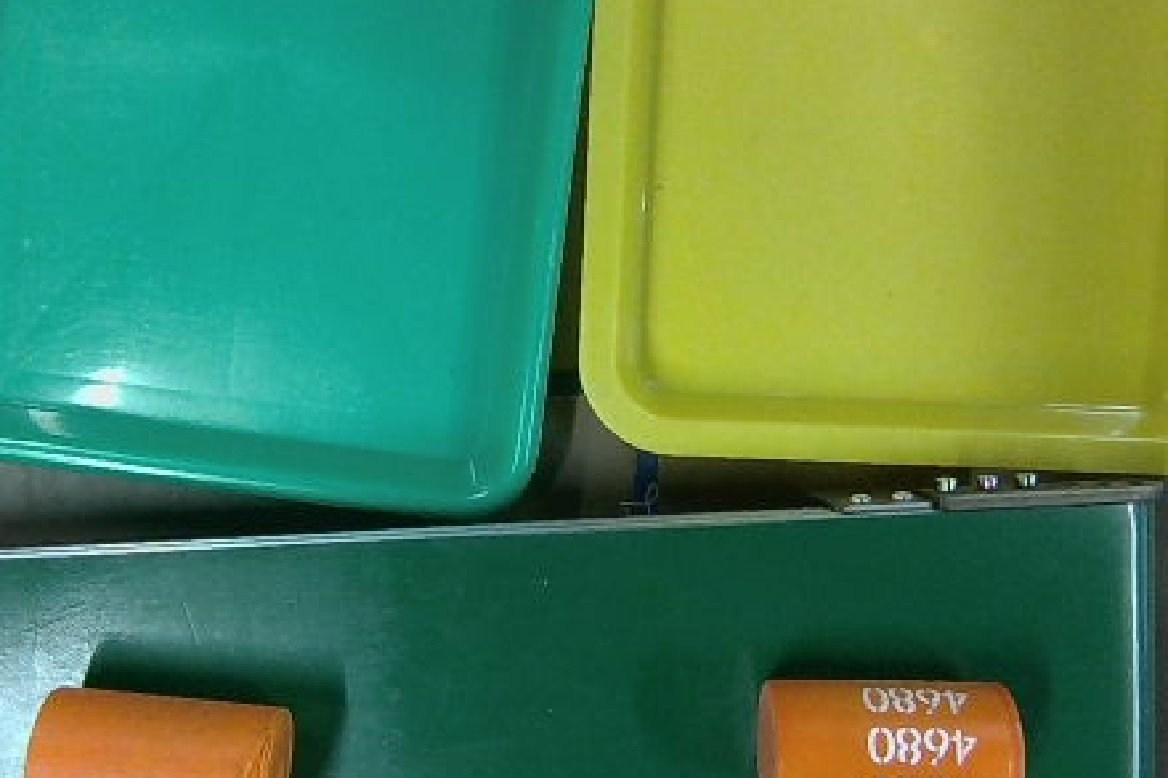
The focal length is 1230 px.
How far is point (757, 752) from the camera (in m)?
0.43
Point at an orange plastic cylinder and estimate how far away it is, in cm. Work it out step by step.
Location: (845, 747)
Edges: (757, 750), (1023, 750)
Apparent size = 1023 - 757 = 266 px
Actual size: about 8.7 cm
Depth = focal length * actual size / apparent size = 1230 * 8.7 / 266 = 40.2 cm
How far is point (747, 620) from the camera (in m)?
0.43
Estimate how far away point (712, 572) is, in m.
0.43
